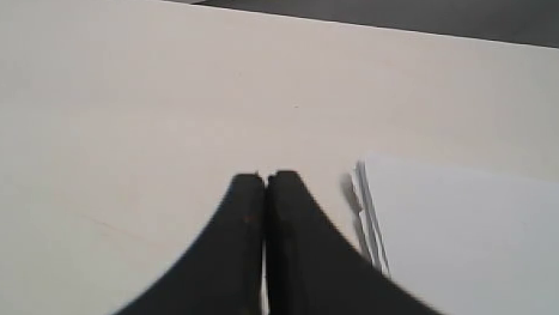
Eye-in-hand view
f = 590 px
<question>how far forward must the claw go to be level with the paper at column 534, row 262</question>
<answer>0.234 meters</answer>
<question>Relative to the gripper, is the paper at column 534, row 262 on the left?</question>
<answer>nope</answer>
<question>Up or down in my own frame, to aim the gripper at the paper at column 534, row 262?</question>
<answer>down</answer>
